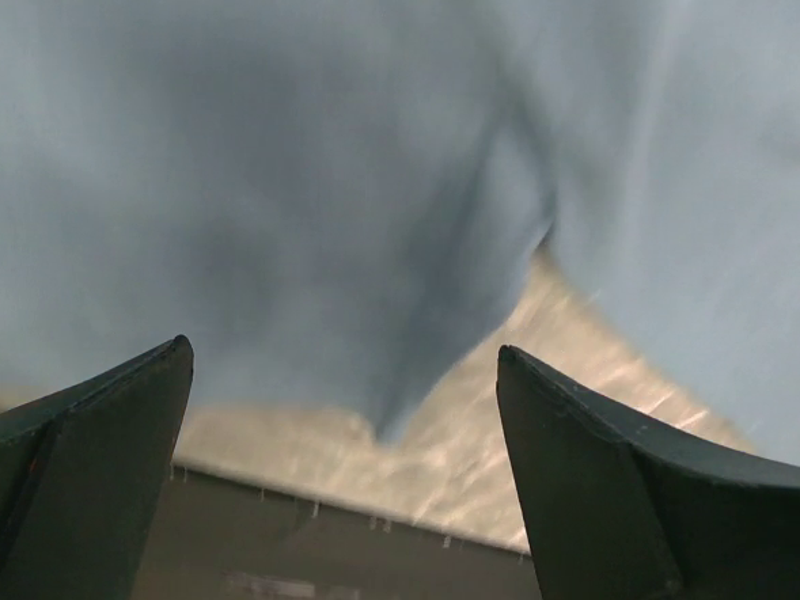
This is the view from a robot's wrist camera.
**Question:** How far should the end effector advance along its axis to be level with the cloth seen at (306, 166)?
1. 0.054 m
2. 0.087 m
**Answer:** 1

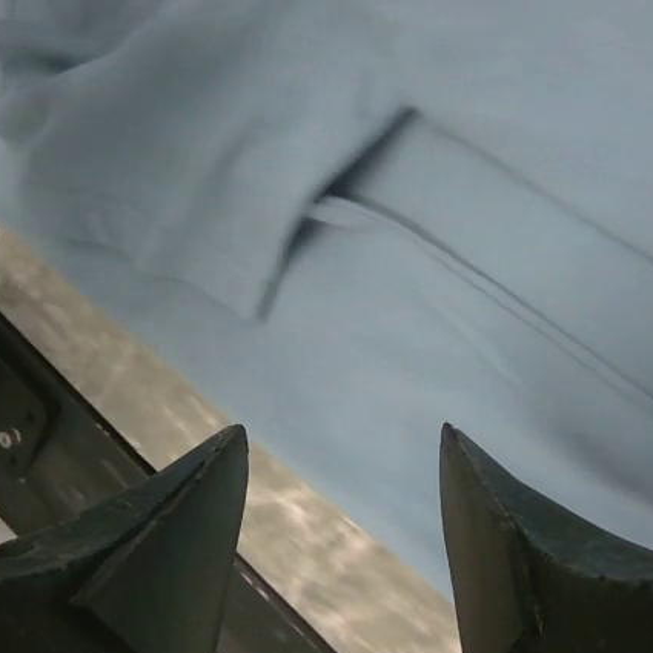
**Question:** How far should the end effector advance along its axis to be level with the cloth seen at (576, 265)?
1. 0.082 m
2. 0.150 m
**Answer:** 1

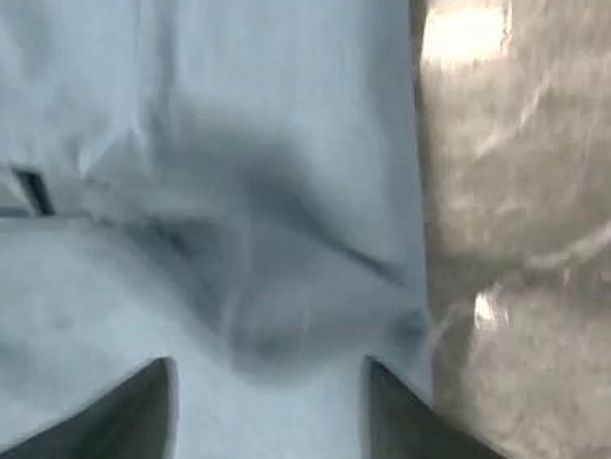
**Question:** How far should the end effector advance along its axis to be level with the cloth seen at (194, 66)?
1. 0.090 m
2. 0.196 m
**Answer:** 1

